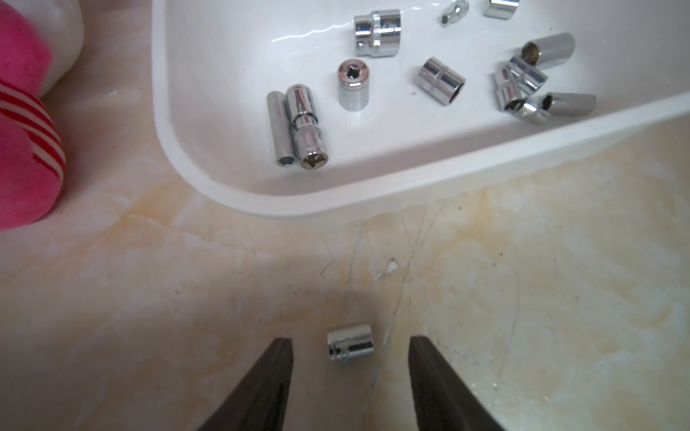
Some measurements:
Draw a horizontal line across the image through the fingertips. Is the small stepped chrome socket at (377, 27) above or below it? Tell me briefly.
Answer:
The small stepped chrome socket at (377, 27) appears above the fingertips in the image.
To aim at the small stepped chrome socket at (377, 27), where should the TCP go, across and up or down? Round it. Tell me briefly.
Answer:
About 1 in right and 5 in up.
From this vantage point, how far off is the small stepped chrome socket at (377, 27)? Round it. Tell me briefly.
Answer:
Roughly 6 in from the viewpoint.
